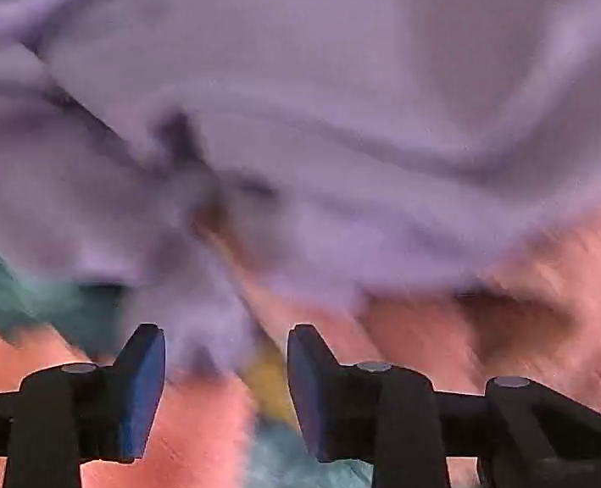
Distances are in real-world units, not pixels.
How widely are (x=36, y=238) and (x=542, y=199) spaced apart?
0.172 metres

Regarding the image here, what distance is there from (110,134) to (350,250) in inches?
4.18

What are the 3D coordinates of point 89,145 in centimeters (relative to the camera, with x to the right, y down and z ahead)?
(-7.8, -3.6, 22.3)

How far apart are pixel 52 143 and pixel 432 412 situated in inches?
7.53

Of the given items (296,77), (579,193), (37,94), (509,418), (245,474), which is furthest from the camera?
(37,94)

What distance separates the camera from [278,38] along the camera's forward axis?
185mm

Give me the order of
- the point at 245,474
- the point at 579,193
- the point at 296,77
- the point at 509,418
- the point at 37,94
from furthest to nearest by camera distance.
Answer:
the point at 37,94 > the point at 245,474 > the point at 296,77 > the point at 579,193 > the point at 509,418

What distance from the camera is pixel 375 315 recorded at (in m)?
0.210

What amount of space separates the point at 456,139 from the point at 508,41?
0.125 ft

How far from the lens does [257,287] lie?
21.1 centimetres

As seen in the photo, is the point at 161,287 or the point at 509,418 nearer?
the point at 509,418

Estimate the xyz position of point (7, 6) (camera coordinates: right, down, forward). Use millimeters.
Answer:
(-123, -100, 231)

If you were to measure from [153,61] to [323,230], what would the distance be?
0.078m

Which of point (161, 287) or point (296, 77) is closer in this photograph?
point (296, 77)

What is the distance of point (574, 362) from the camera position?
0.632 ft

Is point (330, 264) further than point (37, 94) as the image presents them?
No

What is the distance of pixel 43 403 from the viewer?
79 mm

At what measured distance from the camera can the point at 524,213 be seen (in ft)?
0.518

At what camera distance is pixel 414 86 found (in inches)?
7.01

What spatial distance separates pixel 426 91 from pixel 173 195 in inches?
3.57

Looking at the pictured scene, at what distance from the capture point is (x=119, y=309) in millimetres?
237

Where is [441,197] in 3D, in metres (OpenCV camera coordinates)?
(0.036, -0.012, 0.160)

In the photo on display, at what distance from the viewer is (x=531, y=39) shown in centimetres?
16.9
